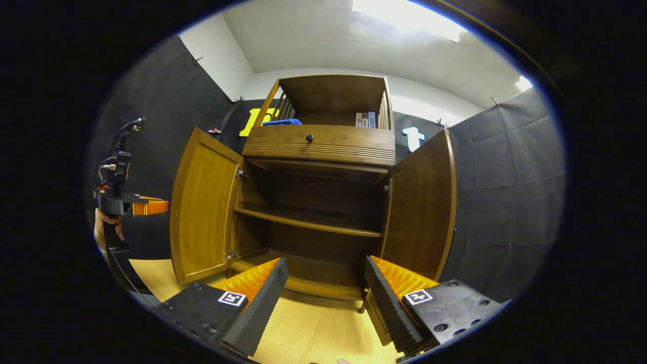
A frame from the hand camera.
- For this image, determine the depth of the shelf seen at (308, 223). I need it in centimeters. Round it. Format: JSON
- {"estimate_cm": 53}
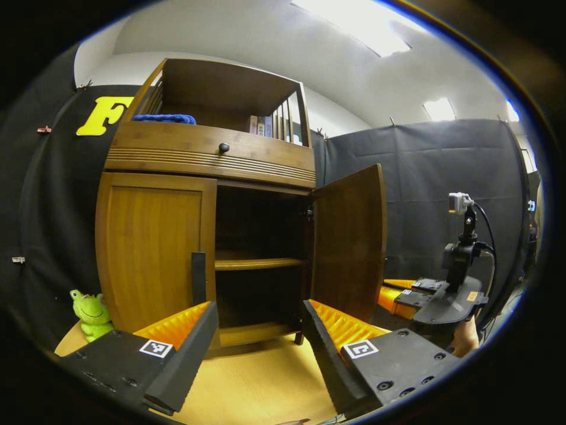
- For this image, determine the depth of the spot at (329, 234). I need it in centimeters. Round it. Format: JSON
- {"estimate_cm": 48}
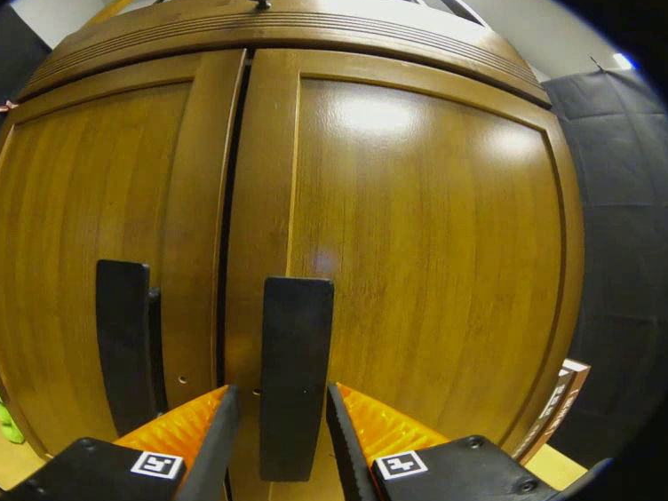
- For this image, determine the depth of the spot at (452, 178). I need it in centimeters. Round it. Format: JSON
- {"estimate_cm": 17}
